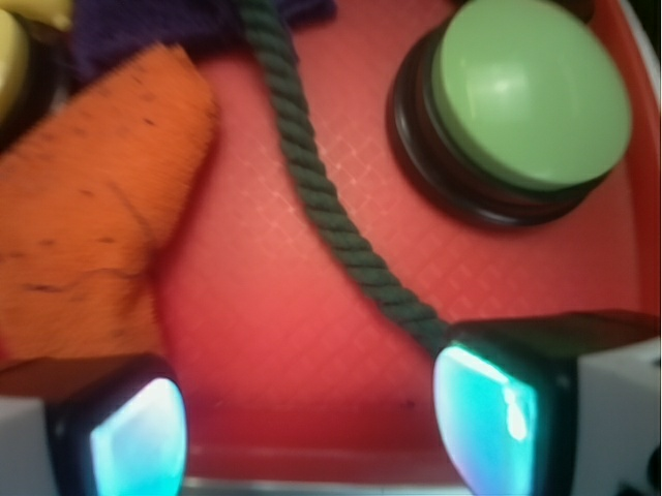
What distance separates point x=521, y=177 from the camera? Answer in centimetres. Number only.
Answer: 10.1
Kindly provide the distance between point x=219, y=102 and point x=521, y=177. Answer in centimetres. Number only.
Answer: 11.1
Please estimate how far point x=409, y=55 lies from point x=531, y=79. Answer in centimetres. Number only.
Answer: 4.5
